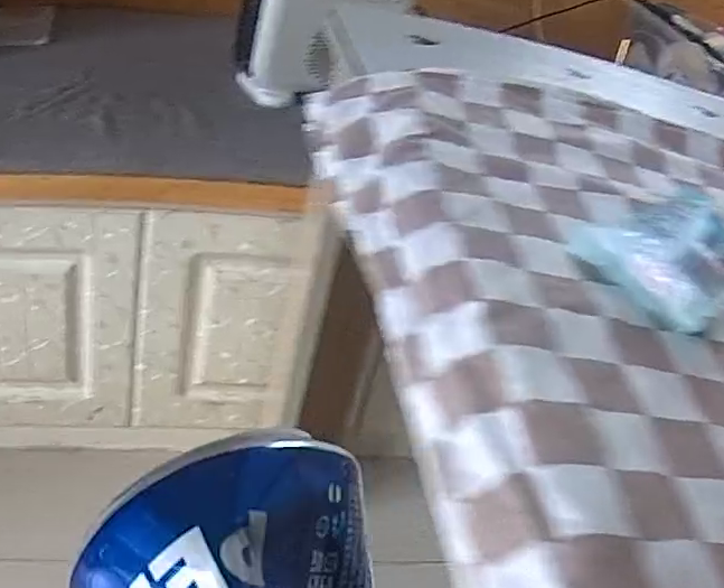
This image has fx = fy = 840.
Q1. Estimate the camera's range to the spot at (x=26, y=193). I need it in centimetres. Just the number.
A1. 92.8

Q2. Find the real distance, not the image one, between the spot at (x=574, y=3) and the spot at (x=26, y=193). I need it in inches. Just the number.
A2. 42.6

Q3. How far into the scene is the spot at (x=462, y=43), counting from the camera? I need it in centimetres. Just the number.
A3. 85.8

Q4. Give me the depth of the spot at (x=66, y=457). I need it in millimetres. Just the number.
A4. 1220

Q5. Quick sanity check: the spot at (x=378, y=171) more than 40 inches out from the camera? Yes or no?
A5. No.

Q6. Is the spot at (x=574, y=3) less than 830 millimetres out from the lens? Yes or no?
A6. No.

